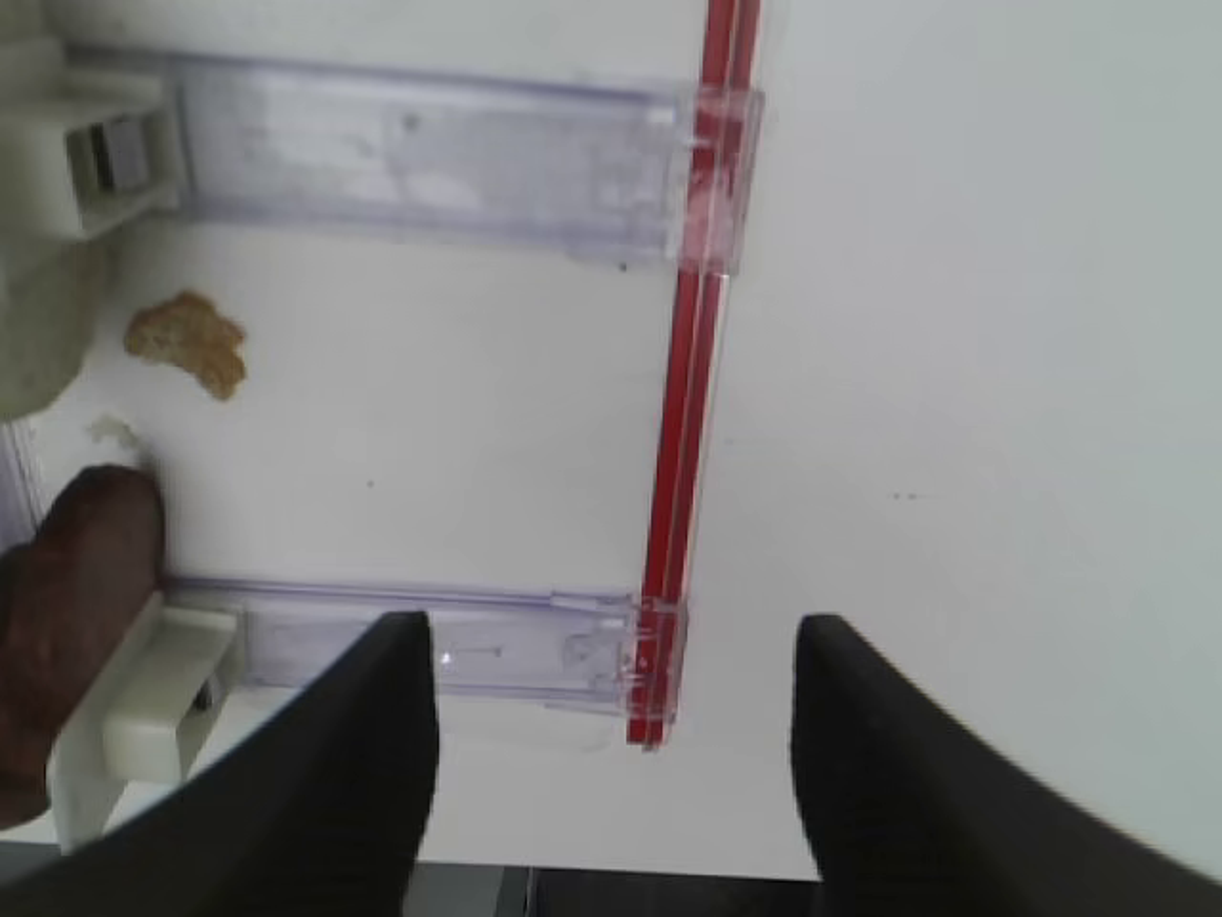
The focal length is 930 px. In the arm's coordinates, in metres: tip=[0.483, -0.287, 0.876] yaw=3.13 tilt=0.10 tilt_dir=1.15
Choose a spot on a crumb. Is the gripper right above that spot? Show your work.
Crumb: at (180, 333)
Spot straight below the gripper: (632, 358)
Gap right in the picture ≈ -0.101 m
Gap up in the picture ≈ 0.006 m
Picture right, in the arm's axes = (cos(yaw), sin(yaw)) = (cos(3.13), sin(3.13)) = (-1.000, 0.012)
Picture up, in the arm's axes = (-sin(yaw), cos(yaw)) = (-0.012, -1.000)
Move = gap right × picture right + gap up × picture up = -0.101 × (-1.000, 0.012) + 0.006 × (-0.012, -1.000) = (0.101, -0.007) m
Goal = tip + move = (0.483, -0.287) + (0.101, -0.007) = (0.584, -0.294) m
Length of the move = √(0.101² + (-0.007)²) = 0.101 m
Lined up (within 0.02 m)? 0.101 ≥ 0.02, so no
